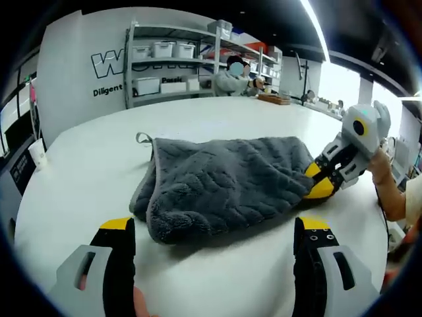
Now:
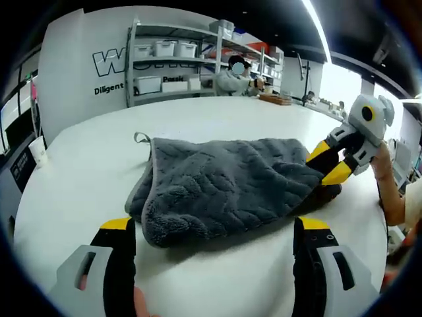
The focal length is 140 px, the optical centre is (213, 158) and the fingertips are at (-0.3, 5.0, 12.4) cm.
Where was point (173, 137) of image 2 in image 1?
[174, 137]
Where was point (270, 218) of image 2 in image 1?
[271, 214]
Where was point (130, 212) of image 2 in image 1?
[134, 211]
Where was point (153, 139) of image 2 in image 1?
[155, 139]
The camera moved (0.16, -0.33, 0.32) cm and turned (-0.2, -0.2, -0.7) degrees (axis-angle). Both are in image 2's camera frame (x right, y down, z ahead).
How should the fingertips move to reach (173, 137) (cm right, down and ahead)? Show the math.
Same point in image 1: (174, 137)
Lens distortion: small
Without the rotation = (174, 137) rotated by (0.2, 0.2, 0.7) degrees = (175, 136)
Disparity in x = 175 - 173 = 2 px, too small to triangulate
Depth ≈ 34.9 cm
Right of the camera ≈ -10.3 cm
Down from the camera ≈ -5.5 cm
Offset = (right, down, depth) - fingertips = (-10.3, -5.5, 34.9) - (-0.3, 5.0, 12.4) = (-10.0, -10.5, 22.5) cm
Between the fingers? no
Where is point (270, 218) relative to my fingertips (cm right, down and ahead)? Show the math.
Same point in image 1: (271, 214)
Lens distortion: too large to triangulate
Depth ≈ 13.2 cm
Right of the camera ≈ 6.0 cm
Down from the camera ≈ 6.5 cm
Offset = (right, down, depth) - fingertips = (6.0, 6.5, 13.2) - (-0.3, 5.0, 12.4) = (6.3, 1.5, 0.8) cm
Between the fingers? no
